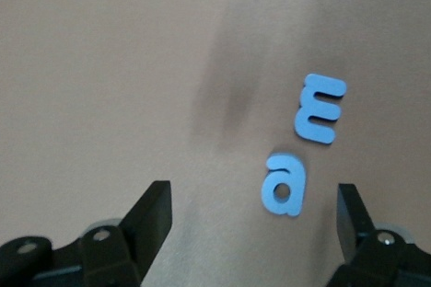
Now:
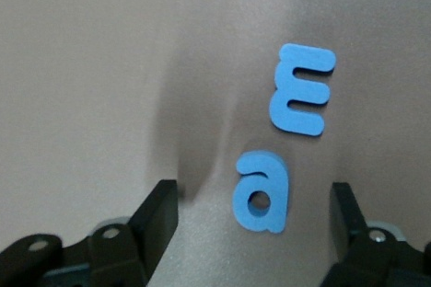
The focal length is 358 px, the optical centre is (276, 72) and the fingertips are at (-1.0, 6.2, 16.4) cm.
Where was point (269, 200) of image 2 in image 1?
[289, 191]
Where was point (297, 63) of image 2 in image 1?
[317, 88]
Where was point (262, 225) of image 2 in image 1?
[283, 210]
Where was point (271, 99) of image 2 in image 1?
[296, 114]
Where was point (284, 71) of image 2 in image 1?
[307, 94]
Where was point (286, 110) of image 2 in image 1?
[307, 123]
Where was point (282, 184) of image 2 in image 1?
[300, 179]
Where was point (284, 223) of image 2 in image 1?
[300, 208]
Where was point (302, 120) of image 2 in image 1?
[318, 132]
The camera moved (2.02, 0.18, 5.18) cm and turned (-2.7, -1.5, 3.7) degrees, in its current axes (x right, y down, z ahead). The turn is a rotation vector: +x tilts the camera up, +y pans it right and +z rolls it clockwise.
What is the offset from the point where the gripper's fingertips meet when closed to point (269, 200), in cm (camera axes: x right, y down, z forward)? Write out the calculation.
In image 1: (289, 191)
Lens distortion: small
Without the rotation = (289, 191) rotated by (2.7, 1.5, -3.7) degrees = (305, 171)
Parallax in x = 305 − 269 = 36 px
Pixels from centre = 305 − 276 = 29 px
Depth = (focal length × move right − pixels from centre × move ahead) / parallax = (358 × 2.02 − 29 × 5.18) / 36 = (723.16 − 150.22) / 36 = 572.94 / 36 = 15.9 cm
Right of the camera = (x − centre x) × depth / focal length = (269 − 276) × 15.9 / 358 = -0.3 cm
Down from the camera = (y − centre y) × depth / focal length = (200 − 72) × 15.9 / 358 = 5.7 cm
From the fingertips = (right, down, depth) − fingertips = (-0.3, 5.7, 15.9) − (-1.0, 6.2, 16.4) = (0.7, -0.5, -0.5) cm
Between the fingers? yes
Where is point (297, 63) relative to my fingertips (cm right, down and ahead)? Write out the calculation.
In image 1: (317, 88)
Lens distortion: small
Without the rotation = (317, 88) rotated by (2.7, 1.5, -3.7) degrees = (327, 68)
Parallax in x = 327 − 297 = 30 px
Pixels from centre = 327 − 276 = 51 px
Depth = (focal length × move right − pixels from centre × move ahead) / parallax = (358 × 2.02 − 51 × 5.18) / 30 = (723.16 − 264.18) / 30 = 458.98 / 30 = 15.3 cm
Right of the camera = (x − centre x) × depth / focal length = (297 − 276) × 15.3 / 358 = 0.9 cm
Down from the camera = (y − centre y) × depth / focal length = (63 − 72) × 15.3 / 358 = -0.4 cm
From the fingertips = (right, down, depth) − fingertips = (0.9, -0.4, 15.3) − (-1.0, 6.2, 16.4) = (1.9, -6.6, -1.1) cm
Between the fingers? no
